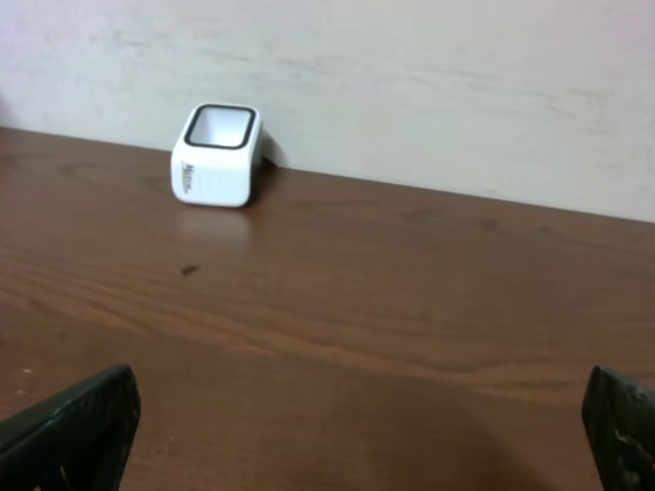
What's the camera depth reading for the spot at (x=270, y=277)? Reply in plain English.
The spot at (x=270, y=277) sits about 40.6 cm away.
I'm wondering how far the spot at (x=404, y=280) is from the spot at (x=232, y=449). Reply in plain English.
Around 21.8 cm.
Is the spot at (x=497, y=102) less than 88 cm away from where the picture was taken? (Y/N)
Y
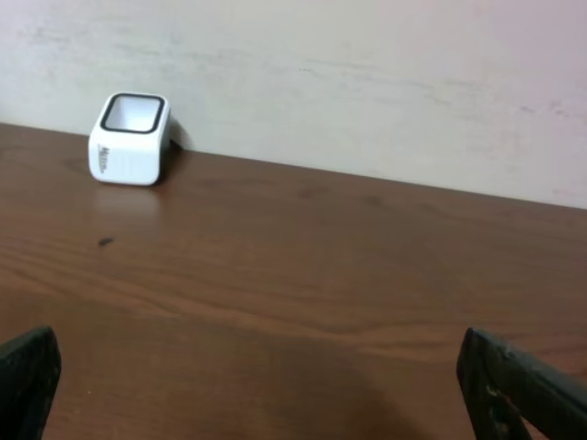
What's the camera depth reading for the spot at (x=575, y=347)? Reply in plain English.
The spot at (x=575, y=347) sits about 36.4 cm away.
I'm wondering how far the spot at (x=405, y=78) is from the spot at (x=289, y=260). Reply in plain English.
Around 30.8 cm.
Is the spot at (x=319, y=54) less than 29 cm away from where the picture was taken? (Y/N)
N
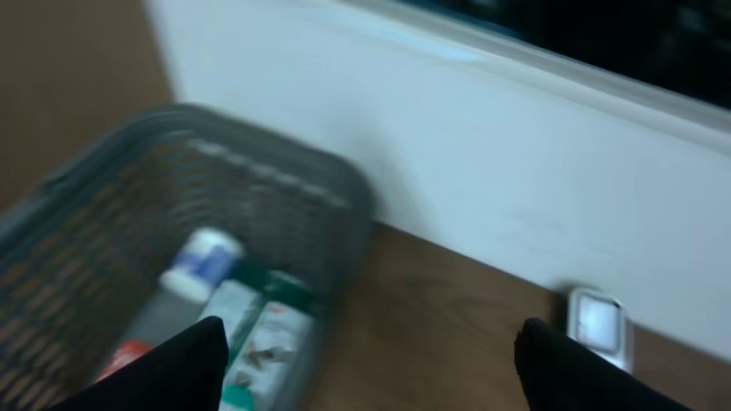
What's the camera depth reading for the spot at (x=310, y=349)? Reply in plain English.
The spot at (x=310, y=349) sits about 50.9 cm away.
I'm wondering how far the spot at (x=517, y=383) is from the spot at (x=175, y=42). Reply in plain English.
Around 77.5 cm.
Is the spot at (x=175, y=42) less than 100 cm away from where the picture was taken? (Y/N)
Y
